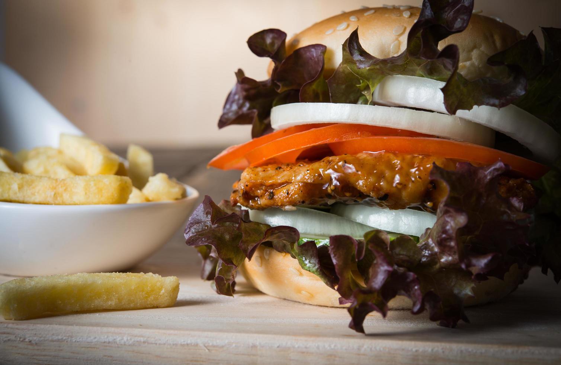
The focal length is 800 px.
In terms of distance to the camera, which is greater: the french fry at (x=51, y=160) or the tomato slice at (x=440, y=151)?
the french fry
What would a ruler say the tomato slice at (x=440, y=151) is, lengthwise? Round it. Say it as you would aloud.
seven centimetres
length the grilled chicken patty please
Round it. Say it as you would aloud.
ten centimetres
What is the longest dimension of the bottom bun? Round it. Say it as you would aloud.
ten centimetres
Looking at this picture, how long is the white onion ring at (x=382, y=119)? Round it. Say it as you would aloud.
seven centimetres
